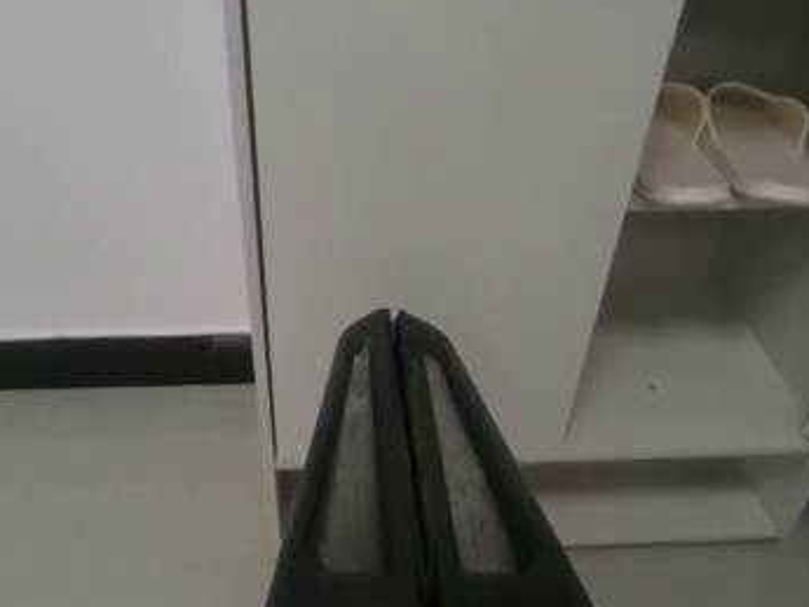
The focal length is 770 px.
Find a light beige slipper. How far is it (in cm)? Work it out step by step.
Location: (758, 123)
Opposite edges: (702, 142), (805, 142)
Size in pixels = 805 - 702 = 103 px
True size ≈ 9.0 cm
Depth = focal length * true size / size in pixels = 770 * 9.0 / 103 = 67.3 cm
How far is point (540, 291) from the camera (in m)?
0.59
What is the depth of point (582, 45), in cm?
46.5
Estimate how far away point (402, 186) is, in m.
0.52
